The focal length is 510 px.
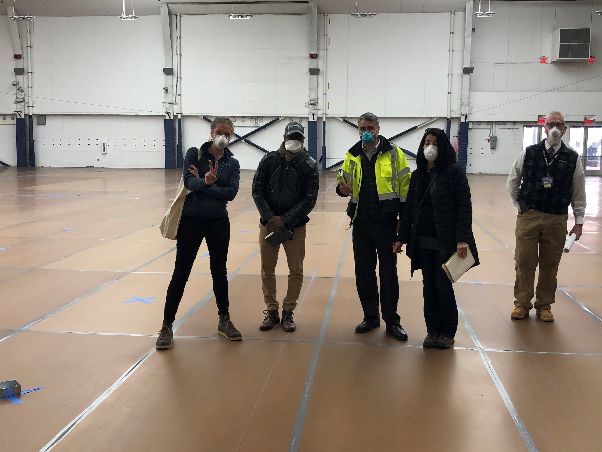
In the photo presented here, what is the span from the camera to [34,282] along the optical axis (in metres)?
6.21

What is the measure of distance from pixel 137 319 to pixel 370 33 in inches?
933

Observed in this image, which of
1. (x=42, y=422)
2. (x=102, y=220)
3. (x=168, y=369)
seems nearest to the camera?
(x=42, y=422)

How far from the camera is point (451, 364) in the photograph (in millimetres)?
3957

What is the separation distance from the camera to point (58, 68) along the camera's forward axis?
27.5 meters

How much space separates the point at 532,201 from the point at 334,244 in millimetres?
4261

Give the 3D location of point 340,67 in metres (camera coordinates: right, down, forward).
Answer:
(2.03, -8.23, 25.92)

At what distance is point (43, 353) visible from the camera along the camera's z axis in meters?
4.18

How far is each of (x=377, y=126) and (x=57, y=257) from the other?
526 centimetres

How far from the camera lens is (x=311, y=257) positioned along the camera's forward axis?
7713mm

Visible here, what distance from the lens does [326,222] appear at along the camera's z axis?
10879 millimetres

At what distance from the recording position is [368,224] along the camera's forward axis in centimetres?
446

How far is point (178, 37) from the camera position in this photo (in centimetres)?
2645

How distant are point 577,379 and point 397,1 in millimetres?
23681

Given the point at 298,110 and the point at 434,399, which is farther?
the point at 298,110

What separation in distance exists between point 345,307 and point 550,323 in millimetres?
1998

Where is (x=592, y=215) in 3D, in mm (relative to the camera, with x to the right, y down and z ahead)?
(6952, -254, 11914)

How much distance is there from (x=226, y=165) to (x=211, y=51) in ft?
79.3

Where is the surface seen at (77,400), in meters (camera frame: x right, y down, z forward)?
(-1.45, 1.13, 3.42)

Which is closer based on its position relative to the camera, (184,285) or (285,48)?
(184,285)

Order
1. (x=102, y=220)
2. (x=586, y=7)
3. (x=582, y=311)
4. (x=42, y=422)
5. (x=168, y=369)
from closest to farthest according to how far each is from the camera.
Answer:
(x=42, y=422)
(x=168, y=369)
(x=582, y=311)
(x=102, y=220)
(x=586, y=7)

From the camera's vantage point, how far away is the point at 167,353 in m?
4.18
